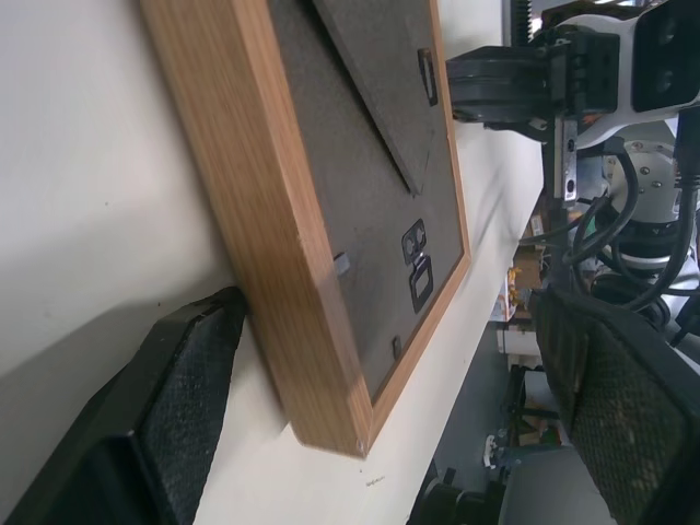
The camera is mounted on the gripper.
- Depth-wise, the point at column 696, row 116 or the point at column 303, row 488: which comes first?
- The point at column 303, row 488
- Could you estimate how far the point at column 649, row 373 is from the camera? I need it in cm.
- Approx. 6.3cm
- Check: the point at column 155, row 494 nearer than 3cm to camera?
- No
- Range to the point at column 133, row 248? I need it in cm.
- Approx. 8.2cm
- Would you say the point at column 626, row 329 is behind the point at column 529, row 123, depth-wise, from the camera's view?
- No
